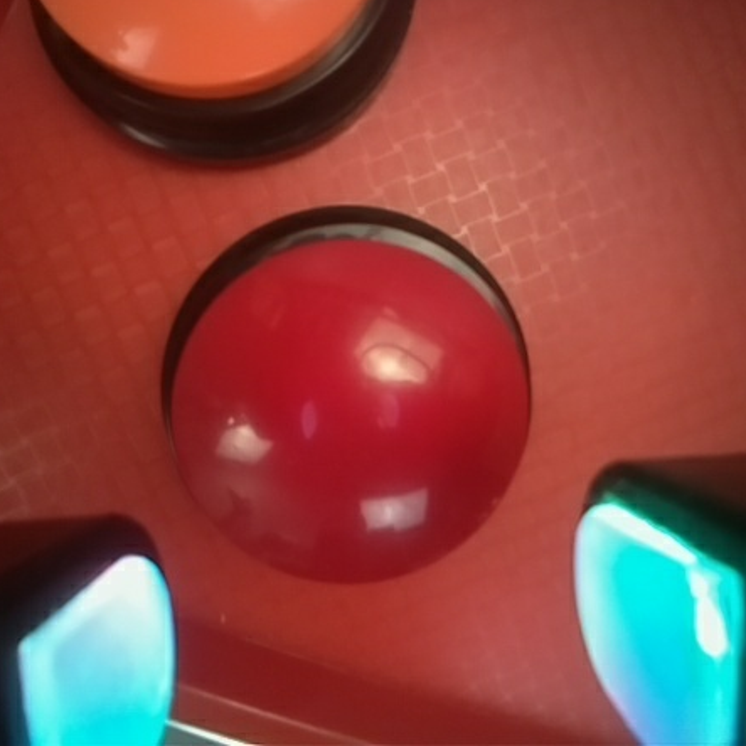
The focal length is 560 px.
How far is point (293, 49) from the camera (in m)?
0.101
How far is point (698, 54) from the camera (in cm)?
14.0
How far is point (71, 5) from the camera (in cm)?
9.5
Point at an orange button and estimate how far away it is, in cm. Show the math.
Pixel: (196, 17)
Opposite edges: (53, 17), (356, 17)
Size in the image = 356 − 53 = 303 px
Real size ≈ 5.6 cm
Distance from the camera = focal length × real size / size in the image = 560 × 5.6 / 303 = 10.3 cm
